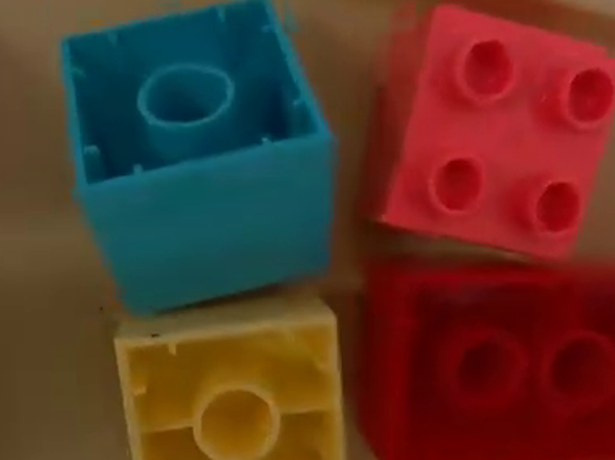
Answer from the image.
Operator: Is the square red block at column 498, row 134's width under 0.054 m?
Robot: Yep
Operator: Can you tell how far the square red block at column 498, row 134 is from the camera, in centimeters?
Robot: I'd say 10 cm.
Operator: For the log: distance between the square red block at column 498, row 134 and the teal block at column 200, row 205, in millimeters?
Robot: Somewhere around 47 mm.
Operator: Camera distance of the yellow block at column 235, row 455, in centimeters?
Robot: Somewhere near 10 cm.
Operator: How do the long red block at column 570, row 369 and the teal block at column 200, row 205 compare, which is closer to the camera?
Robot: That would be the teal block.
